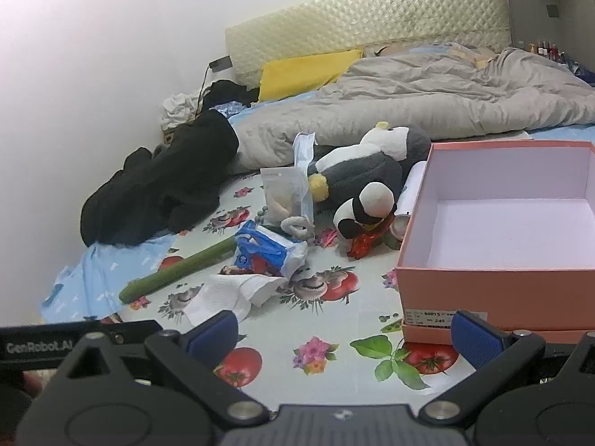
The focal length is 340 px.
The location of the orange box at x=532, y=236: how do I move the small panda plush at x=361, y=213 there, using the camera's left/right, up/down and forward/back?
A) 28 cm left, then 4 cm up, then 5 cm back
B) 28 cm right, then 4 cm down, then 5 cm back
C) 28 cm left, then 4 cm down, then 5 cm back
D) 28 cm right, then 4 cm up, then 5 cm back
B)
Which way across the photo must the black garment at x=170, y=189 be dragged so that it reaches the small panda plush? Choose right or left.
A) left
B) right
B)
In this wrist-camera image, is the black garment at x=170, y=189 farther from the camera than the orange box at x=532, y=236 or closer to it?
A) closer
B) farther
B)
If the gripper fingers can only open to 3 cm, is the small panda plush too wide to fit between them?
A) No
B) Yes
B)
